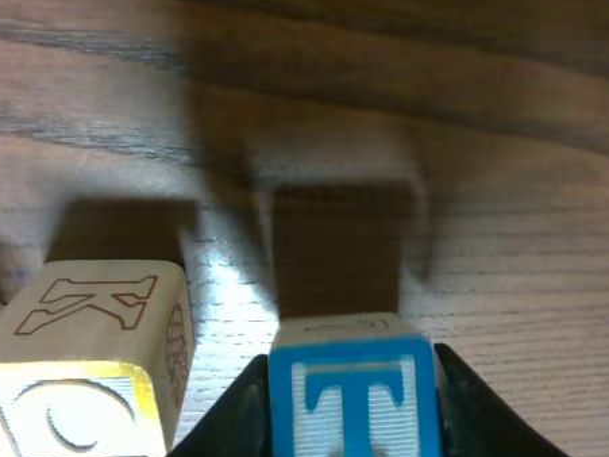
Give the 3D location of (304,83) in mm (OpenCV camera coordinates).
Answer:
(0, -27, 83)

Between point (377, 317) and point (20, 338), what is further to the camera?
point (377, 317)

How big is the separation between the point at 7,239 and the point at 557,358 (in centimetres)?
14.1

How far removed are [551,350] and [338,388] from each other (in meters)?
0.077

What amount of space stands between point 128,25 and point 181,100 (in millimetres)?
15

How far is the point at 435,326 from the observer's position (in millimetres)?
112

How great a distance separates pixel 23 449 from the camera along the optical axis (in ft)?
0.269

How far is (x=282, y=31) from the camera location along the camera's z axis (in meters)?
0.079

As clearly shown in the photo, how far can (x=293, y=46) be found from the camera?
8.0cm

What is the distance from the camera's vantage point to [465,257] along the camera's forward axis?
103 millimetres

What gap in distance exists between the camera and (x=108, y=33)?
0.078m

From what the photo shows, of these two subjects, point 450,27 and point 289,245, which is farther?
point 289,245

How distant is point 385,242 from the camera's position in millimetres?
100

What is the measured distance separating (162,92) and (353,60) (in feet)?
0.118

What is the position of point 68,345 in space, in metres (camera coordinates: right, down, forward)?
(-0.038, 0.019, 0.075)

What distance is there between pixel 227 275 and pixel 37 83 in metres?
0.052

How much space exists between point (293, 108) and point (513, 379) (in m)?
0.100

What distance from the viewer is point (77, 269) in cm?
9.5

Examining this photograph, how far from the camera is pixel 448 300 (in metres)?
0.109

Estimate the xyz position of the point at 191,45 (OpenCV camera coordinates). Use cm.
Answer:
(-2.0, -3.3, 8.0)
